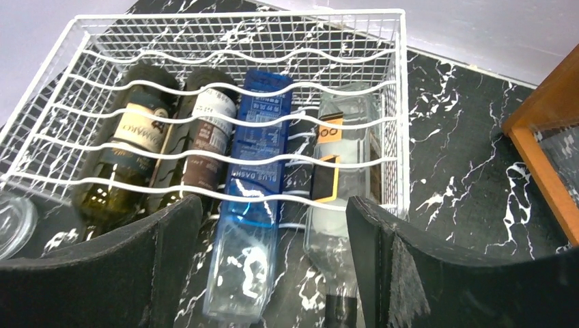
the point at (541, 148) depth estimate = 0.349 meters
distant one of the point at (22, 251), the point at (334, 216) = The point at (22, 251)
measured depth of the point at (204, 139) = 0.339 meters
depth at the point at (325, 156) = 0.310 meters
